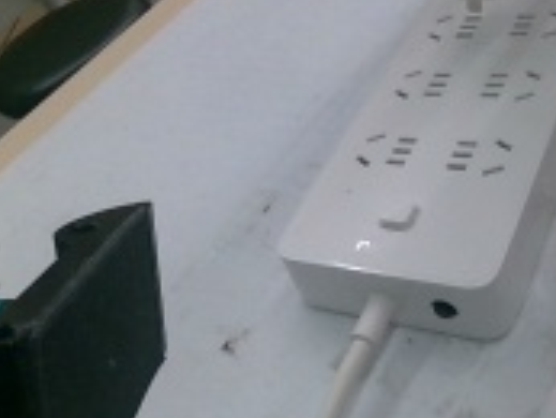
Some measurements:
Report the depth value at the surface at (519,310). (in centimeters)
23.3 centimetres

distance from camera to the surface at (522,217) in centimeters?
23.1 centimetres

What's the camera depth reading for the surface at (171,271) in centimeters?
32.4 centimetres

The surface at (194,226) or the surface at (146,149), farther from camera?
The surface at (146,149)

